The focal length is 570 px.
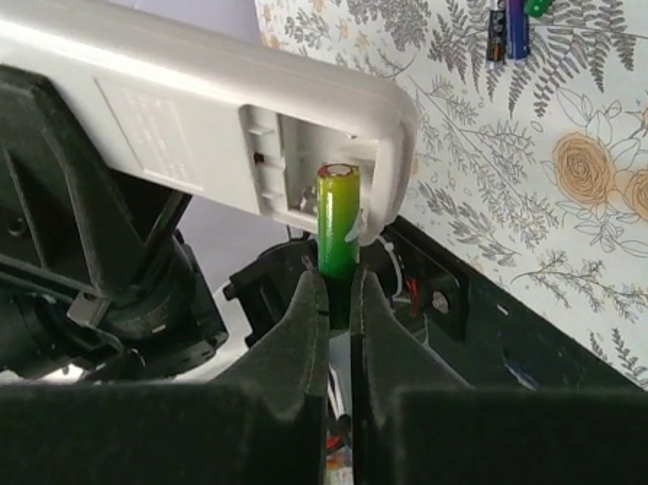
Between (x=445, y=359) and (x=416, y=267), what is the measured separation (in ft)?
0.311

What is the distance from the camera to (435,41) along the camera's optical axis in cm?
36.0

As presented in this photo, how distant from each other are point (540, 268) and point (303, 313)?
0.900 feet

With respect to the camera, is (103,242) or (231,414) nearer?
(231,414)

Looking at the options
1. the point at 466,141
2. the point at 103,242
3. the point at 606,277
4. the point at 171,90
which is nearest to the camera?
the point at 171,90

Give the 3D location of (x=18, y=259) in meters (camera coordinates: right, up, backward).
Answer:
(-0.102, -0.006, -0.194)

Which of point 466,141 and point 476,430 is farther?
point 466,141

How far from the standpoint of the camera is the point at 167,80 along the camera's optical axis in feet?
0.377

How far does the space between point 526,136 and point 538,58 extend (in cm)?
4.7

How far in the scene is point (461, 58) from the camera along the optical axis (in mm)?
344

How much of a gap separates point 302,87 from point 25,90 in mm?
65

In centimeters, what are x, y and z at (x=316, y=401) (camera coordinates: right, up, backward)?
(-0.1, -1.9, -7.1)

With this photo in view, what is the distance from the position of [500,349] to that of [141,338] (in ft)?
0.858

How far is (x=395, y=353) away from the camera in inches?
3.62

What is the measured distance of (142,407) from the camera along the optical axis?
3.5cm

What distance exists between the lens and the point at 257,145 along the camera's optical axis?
5.01 inches

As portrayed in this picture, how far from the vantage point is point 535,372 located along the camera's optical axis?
1.306ft

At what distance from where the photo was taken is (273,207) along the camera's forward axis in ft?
0.497

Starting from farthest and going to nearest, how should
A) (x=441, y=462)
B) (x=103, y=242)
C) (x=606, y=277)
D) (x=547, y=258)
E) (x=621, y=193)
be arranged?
1. (x=547, y=258)
2. (x=606, y=277)
3. (x=621, y=193)
4. (x=103, y=242)
5. (x=441, y=462)

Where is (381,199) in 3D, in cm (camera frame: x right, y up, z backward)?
(1.3, 1.0, -12.7)

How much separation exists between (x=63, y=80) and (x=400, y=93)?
0.249ft

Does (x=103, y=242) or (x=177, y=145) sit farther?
(x=103, y=242)

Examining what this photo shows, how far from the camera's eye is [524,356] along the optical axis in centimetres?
40.3
